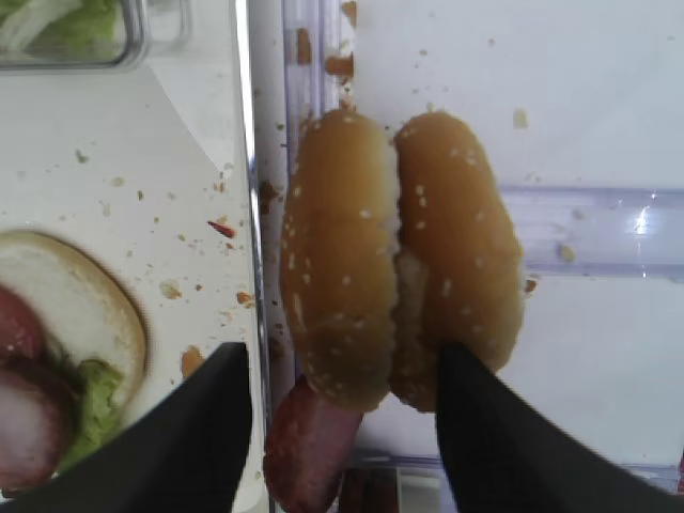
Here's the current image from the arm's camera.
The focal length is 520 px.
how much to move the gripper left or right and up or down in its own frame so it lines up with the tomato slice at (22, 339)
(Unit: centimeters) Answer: Left 12.2 cm and down 3.4 cm.
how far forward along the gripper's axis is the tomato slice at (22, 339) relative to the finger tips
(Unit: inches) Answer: 2.9 in.
